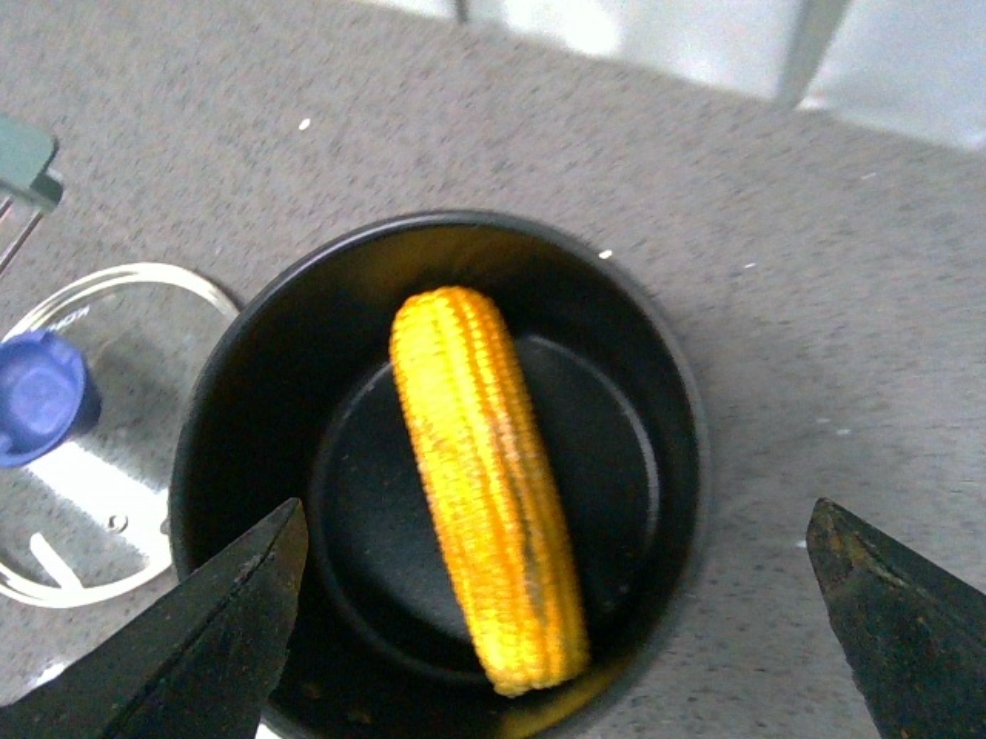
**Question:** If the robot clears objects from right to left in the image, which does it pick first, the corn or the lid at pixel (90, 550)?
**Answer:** The corn.

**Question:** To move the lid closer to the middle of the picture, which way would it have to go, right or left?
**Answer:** Right.

